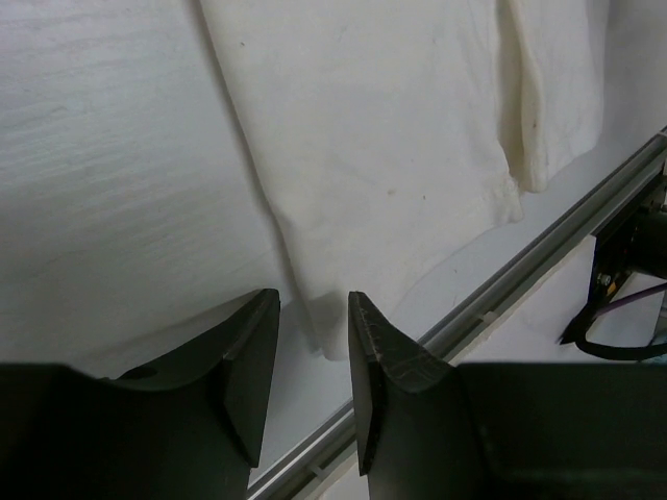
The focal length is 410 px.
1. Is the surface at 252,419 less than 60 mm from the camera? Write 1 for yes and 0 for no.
0
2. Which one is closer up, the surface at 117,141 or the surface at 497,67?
the surface at 117,141
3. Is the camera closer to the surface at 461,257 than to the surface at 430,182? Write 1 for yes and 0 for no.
0
